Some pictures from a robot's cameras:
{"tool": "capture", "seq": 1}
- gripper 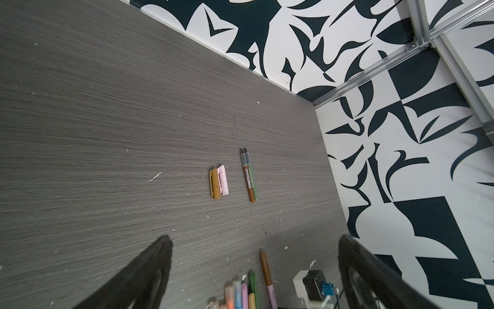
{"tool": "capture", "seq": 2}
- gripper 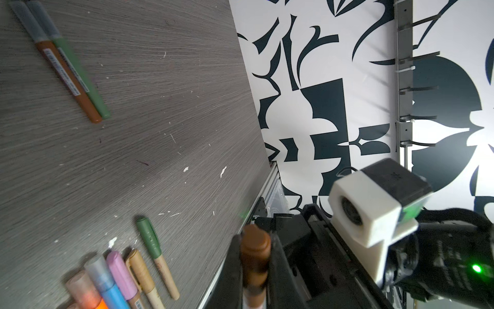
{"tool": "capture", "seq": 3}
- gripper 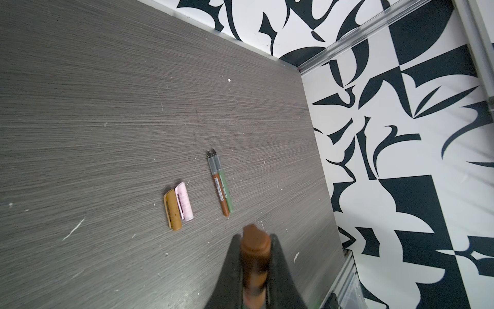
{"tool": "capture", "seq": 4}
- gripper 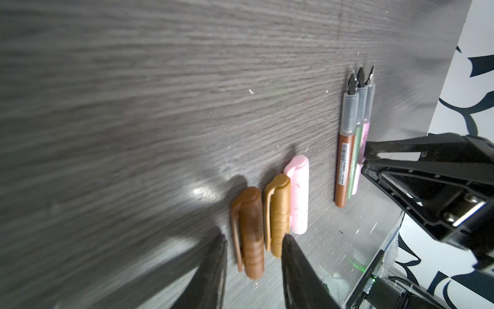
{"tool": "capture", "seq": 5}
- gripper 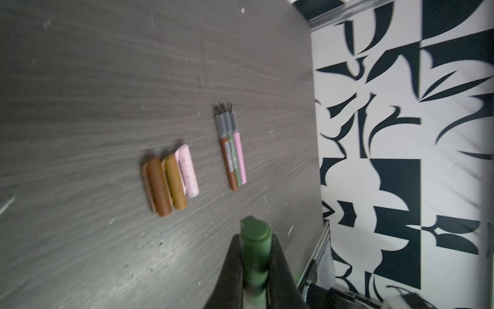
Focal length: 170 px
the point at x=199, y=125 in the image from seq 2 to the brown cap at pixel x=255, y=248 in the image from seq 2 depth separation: 0.290 meters
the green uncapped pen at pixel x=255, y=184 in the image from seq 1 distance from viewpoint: 0.429 meters
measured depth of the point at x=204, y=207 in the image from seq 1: 0.327 meters
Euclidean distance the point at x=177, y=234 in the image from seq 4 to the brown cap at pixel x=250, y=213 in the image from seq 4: 0.036 meters
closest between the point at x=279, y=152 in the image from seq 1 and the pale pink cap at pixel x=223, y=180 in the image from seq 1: the pale pink cap at pixel x=223, y=180 in the image from seq 1
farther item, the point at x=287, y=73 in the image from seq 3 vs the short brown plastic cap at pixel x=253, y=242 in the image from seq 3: the point at x=287, y=73 in the image from seq 3
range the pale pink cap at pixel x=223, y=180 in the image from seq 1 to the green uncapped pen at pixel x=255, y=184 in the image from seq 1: 0.100 meters
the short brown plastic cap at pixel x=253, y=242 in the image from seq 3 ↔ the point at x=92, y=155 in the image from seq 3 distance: 0.261 meters
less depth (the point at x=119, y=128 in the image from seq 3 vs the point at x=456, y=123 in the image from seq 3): the point at x=119, y=128 in the image from seq 3
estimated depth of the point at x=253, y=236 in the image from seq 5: 0.066 meters
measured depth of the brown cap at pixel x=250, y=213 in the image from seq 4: 0.091 meters
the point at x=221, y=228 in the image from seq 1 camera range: 0.335 meters
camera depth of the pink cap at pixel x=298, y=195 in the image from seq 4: 0.115 meters
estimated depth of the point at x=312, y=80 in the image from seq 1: 0.732 meters
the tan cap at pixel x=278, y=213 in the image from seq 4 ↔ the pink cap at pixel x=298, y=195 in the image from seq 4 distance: 0.019 meters
